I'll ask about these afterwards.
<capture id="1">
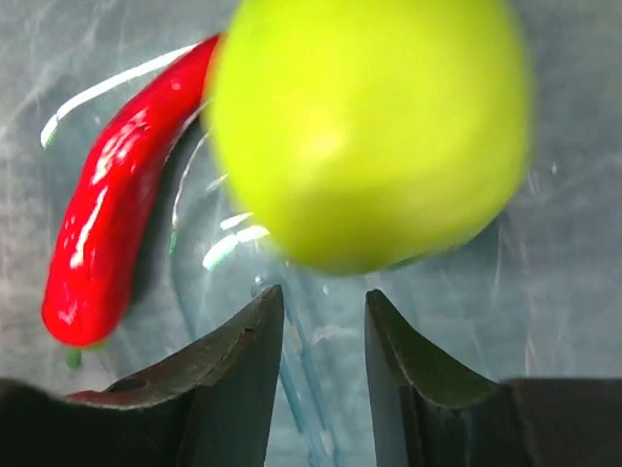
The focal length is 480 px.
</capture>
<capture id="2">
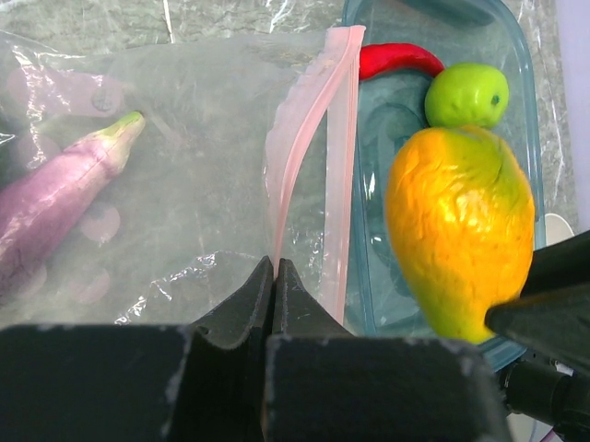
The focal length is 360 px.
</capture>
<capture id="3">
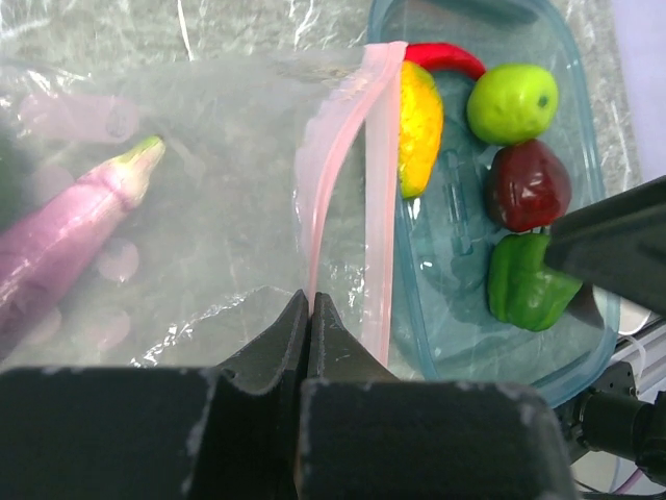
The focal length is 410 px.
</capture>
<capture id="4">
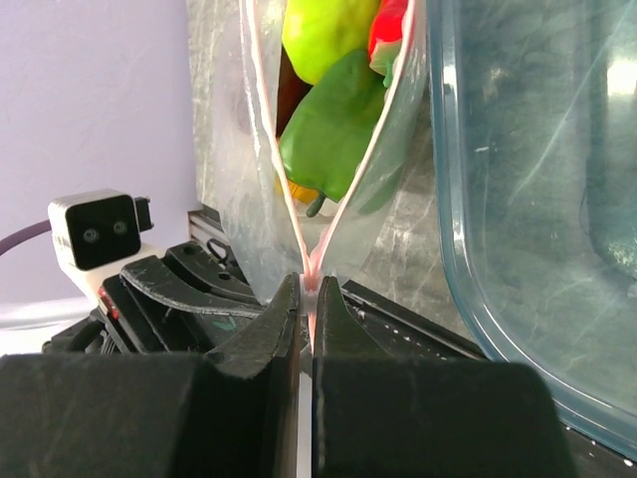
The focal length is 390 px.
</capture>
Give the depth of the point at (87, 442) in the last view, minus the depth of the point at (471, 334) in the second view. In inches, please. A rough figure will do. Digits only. -6
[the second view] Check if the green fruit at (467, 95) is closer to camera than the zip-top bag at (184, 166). No.
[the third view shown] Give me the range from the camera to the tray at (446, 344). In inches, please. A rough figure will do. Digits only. 15
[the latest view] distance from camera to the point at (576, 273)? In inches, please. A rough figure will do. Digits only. 9
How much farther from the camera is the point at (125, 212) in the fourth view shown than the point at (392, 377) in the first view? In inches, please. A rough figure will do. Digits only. 7
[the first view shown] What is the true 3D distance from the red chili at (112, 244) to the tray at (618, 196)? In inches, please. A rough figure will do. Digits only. 7
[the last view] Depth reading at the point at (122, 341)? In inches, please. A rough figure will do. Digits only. 9
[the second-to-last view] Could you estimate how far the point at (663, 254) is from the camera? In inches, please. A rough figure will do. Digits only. 6
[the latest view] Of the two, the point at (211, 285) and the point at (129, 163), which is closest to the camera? point at (211, 285)
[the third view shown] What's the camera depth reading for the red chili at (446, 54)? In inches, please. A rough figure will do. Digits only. 15
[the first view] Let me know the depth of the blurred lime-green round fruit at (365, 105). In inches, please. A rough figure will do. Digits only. 4
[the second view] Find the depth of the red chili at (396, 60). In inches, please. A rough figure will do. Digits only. 14
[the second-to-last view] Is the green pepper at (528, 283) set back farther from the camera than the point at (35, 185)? Yes.
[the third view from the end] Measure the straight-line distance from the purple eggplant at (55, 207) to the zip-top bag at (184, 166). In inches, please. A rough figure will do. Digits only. 4
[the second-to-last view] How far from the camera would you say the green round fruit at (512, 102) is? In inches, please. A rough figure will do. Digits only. 14
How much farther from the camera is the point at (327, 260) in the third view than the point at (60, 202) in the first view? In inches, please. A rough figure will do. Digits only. 5
